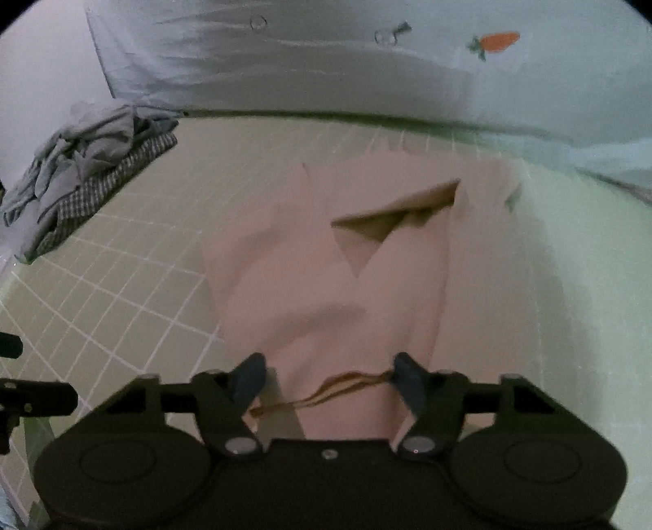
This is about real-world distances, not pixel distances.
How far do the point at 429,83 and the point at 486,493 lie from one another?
410mm

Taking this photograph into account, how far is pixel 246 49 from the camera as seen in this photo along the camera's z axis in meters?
0.32

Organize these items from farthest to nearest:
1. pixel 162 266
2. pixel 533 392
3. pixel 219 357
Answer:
pixel 162 266 → pixel 219 357 → pixel 533 392

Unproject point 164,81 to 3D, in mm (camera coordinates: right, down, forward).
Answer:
(-282, -335, 378)

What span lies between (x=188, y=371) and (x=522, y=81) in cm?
46.4

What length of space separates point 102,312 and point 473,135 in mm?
498

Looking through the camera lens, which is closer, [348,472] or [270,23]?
[348,472]

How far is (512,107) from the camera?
309 mm

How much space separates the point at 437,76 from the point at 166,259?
368 mm

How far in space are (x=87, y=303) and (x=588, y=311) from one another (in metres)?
0.44

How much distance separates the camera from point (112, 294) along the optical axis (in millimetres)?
215

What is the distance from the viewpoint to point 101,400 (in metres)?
0.15

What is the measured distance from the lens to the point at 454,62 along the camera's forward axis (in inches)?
10.96

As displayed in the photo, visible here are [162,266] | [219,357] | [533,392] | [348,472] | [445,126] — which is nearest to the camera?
[348,472]

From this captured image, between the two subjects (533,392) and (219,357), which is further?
(219,357)

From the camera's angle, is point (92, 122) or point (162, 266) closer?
point (162, 266)

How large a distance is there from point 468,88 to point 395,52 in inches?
4.09

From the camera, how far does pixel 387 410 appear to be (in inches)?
5.33

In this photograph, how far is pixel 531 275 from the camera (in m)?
0.22

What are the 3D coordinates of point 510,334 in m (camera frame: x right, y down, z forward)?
(0.121, 0.037, 0.179)

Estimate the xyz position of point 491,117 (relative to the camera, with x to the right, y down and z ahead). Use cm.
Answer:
(21.9, -22.4, 33.4)

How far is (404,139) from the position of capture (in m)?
0.38

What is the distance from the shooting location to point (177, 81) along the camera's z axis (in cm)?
37.6
